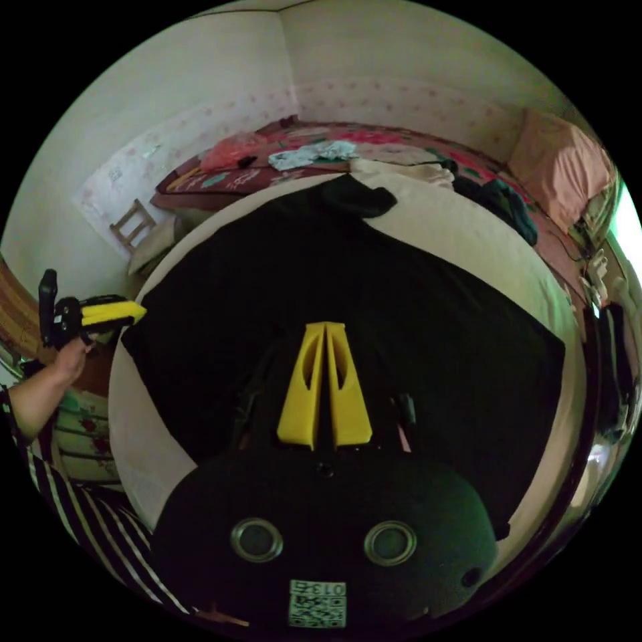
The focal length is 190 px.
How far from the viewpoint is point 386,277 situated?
254 millimetres

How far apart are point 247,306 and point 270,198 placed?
1.098 ft

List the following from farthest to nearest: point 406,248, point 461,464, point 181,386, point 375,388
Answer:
point 406,248
point 181,386
point 461,464
point 375,388

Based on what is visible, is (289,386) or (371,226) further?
(371,226)

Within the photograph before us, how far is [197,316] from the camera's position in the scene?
0.257 m

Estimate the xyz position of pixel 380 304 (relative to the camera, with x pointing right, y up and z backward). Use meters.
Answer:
(0.077, 0.027, -0.237)

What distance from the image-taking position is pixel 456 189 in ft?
1.408

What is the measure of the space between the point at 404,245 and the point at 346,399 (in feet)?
0.965

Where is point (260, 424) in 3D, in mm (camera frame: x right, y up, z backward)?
(-23, -37, -62)

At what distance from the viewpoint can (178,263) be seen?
1.058 ft

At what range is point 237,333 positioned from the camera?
237 millimetres

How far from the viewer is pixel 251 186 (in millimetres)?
600

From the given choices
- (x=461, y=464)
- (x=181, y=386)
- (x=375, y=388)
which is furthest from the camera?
(x=181, y=386)

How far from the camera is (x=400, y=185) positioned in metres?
0.380

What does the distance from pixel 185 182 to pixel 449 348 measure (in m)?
1.756

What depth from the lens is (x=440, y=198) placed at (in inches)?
13.59

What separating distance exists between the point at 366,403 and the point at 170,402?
281 millimetres

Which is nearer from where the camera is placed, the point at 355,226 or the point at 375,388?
the point at 375,388

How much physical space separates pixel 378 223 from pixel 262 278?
238 millimetres

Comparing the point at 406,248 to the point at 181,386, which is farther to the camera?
the point at 406,248

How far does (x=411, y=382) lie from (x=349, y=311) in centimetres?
11.5

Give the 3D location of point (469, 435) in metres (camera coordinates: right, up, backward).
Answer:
(0.171, -0.128, -0.154)

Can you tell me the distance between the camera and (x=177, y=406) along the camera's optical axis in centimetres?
19.9
